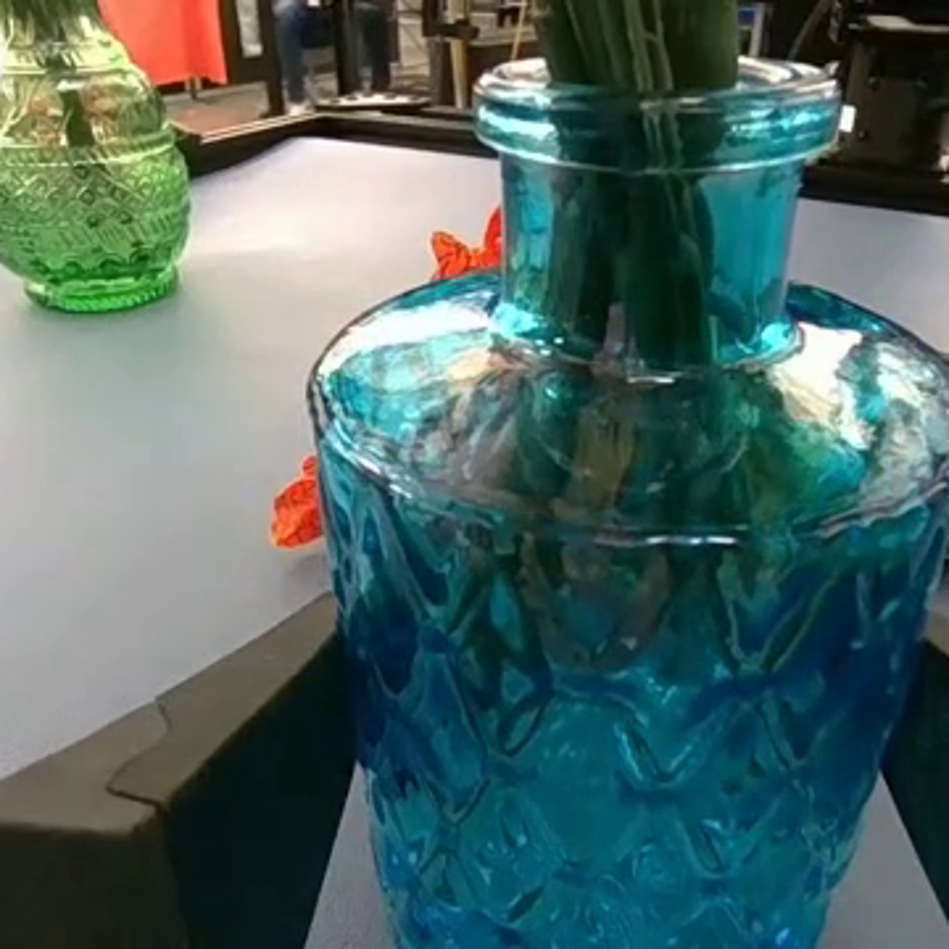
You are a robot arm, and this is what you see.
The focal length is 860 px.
whats the distance to the blue vase at (649, 446) from the gripper fingers
Report lengths in meters.
0.043 metres
how far r the fingers from the green vase at (75, 180)
Report lengths in meters.
0.273 metres
